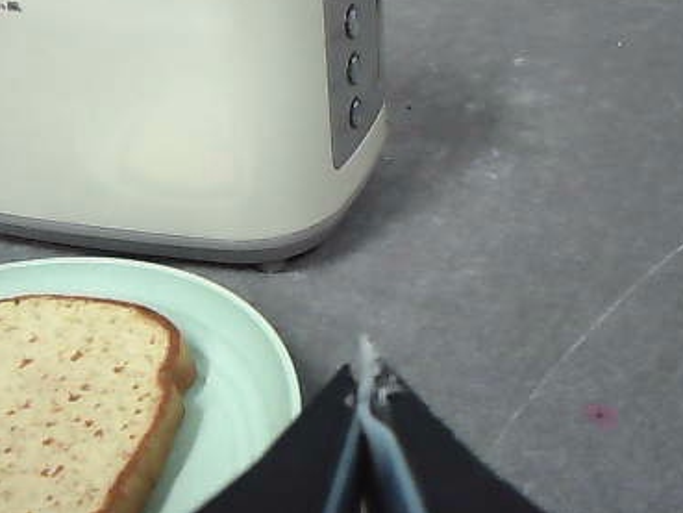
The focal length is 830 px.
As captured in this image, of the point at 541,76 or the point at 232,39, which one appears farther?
the point at 541,76

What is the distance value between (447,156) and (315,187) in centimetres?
12.9

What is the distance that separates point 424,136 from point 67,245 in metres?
0.207

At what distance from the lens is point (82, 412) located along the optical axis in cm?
28.0

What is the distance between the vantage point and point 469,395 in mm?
307

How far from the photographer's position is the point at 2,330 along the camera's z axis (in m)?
0.315

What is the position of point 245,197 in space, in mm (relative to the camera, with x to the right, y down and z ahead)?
(-40, -24, 344)

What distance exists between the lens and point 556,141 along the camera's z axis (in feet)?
1.538

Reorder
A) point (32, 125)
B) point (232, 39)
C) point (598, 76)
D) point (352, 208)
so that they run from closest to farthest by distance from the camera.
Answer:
point (232, 39) → point (32, 125) → point (352, 208) → point (598, 76)

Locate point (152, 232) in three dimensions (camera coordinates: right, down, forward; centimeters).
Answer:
(-8.2, -1.1, 36.5)

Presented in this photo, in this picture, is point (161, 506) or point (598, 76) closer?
point (161, 506)

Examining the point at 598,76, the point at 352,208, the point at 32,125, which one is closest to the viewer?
the point at 32,125

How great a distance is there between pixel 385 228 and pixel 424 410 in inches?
11.54

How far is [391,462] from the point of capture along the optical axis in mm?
100

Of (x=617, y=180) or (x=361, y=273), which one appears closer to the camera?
(x=361, y=273)

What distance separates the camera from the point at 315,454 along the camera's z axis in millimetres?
99

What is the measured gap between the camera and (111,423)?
276 millimetres

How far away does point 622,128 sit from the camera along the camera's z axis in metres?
0.479

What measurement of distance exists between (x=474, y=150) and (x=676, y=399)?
0.666 ft

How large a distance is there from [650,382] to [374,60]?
18.5 cm

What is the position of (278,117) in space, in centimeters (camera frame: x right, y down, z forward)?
(-2.5, -5.5, 32.7)

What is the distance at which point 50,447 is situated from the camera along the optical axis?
26.8 cm

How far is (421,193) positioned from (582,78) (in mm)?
185
